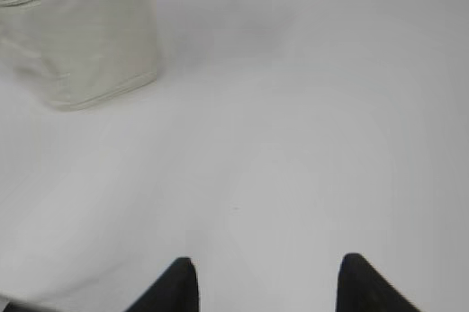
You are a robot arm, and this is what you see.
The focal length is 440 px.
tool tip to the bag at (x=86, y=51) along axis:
30.7 centimetres
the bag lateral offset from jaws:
Left 15.2 centimetres
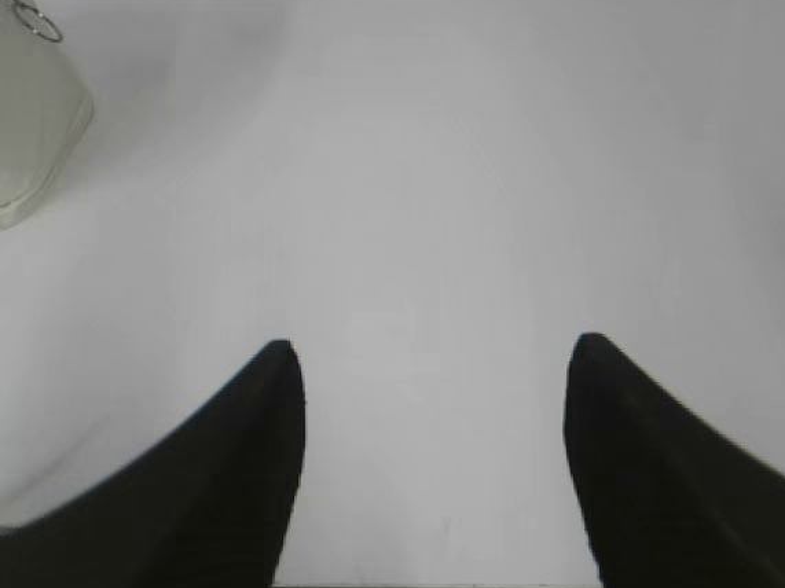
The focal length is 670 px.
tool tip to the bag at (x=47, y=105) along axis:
30.6 centimetres
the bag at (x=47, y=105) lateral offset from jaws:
Left 22.3 centimetres
